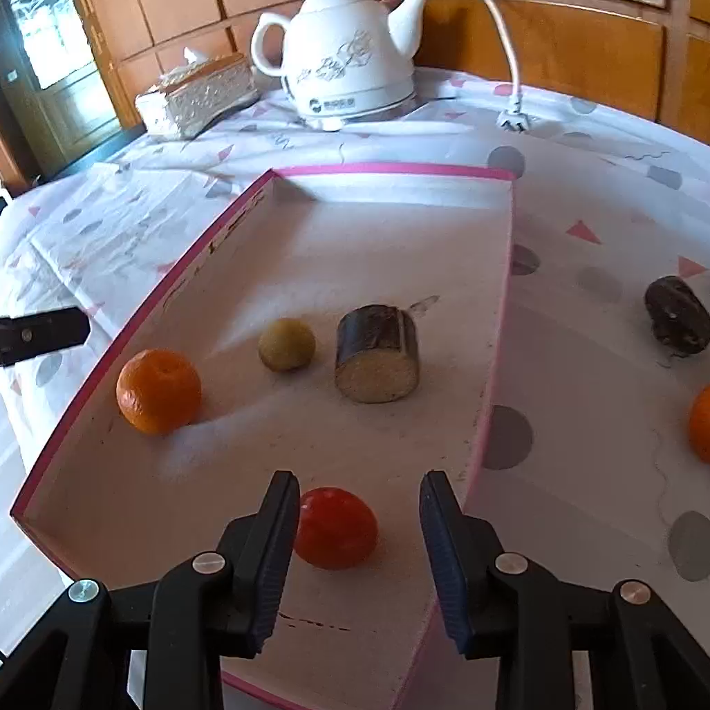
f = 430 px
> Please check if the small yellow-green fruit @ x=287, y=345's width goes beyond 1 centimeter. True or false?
True.
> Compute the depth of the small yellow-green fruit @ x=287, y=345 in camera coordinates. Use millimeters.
191 millimeters.
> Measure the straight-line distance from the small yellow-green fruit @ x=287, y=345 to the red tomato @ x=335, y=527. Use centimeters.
8.9 centimeters.
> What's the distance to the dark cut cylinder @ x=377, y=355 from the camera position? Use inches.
6.4 inches.
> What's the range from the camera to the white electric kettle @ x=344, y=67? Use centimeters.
36.8 centimeters.
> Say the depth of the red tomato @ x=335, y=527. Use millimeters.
133 millimeters.
